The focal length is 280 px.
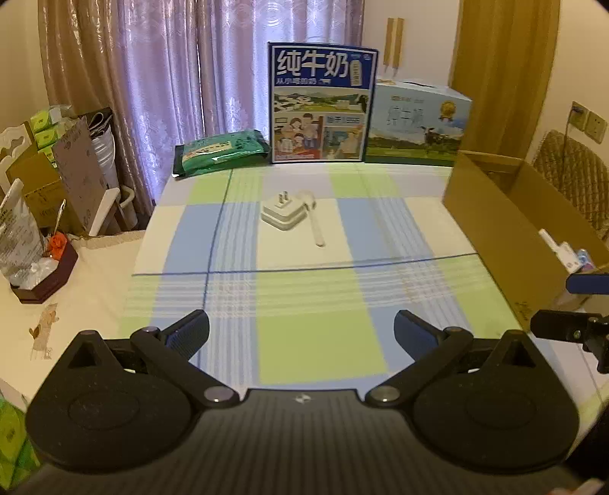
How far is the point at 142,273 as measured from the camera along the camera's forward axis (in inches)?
15.34

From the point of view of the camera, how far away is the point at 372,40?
106.5 centimetres

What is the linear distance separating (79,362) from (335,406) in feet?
0.26

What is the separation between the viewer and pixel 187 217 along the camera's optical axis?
488 mm

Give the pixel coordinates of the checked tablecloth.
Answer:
[316, 343]

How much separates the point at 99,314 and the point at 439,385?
0.82 m

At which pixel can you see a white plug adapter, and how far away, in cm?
(282, 215), 46.2 cm

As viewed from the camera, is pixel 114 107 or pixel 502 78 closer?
pixel 502 78

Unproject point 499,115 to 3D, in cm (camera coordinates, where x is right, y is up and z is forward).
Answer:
(68.0, 44.3, 73.3)

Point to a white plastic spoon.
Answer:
[314,219]

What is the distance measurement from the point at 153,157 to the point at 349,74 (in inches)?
53.70

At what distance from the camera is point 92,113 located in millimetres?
1067

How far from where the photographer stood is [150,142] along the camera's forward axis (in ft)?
4.55

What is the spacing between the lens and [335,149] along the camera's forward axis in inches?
24.93

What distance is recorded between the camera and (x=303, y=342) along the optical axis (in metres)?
0.33

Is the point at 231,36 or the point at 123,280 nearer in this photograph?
the point at 123,280

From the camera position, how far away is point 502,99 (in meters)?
0.69

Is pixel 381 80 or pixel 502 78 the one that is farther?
pixel 502 78

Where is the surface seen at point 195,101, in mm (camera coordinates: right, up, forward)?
(-565, 745, 1289)

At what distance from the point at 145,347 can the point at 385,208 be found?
51.7 centimetres
